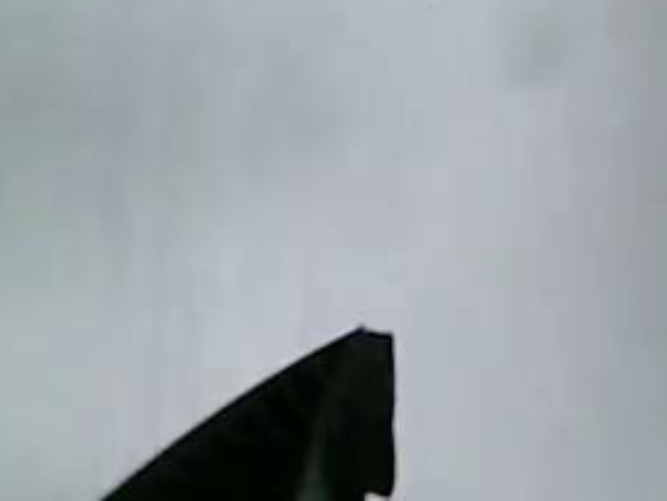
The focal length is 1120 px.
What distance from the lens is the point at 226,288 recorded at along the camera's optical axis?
0.779 feet

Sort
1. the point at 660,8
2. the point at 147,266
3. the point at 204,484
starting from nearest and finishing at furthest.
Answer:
1. the point at 204,484
2. the point at 660,8
3. the point at 147,266

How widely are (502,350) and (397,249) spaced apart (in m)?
0.030

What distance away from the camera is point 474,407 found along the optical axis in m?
0.231

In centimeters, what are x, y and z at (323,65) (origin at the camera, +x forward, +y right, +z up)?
(22.9, -0.2, 3.8)

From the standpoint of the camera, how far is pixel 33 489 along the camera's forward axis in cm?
25.0

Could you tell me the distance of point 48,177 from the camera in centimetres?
24.2

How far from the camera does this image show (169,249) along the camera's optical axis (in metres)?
0.239

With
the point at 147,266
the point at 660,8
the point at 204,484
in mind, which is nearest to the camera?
the point at 204,484

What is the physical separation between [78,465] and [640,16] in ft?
0.493

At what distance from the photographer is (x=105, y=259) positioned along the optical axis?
0.792ft

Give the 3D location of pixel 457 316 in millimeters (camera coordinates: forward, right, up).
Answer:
(230, 25, -14)

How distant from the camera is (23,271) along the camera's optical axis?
0.245 m

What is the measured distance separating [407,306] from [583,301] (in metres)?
0.036

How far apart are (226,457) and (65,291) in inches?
5.54

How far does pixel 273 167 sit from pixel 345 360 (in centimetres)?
11.1

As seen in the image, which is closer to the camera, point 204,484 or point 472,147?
point 204,484

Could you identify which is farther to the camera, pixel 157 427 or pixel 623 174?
pixel 157 427

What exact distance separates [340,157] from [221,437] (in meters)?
0.123

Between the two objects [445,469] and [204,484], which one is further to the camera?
[445,469]

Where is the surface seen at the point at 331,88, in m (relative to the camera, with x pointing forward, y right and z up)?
(0.229, -0.001, 0.033)

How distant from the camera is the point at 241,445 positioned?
0.113 m

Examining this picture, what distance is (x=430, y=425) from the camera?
23.3 centimetres
